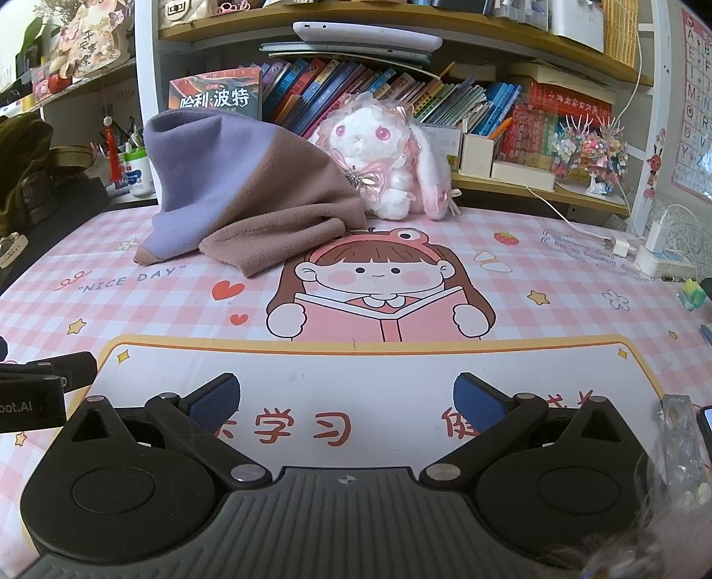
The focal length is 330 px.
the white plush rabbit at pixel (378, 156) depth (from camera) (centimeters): 41
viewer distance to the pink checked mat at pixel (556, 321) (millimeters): 276
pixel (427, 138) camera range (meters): 0.41
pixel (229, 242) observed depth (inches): 14
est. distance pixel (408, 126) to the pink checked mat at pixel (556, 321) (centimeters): 30
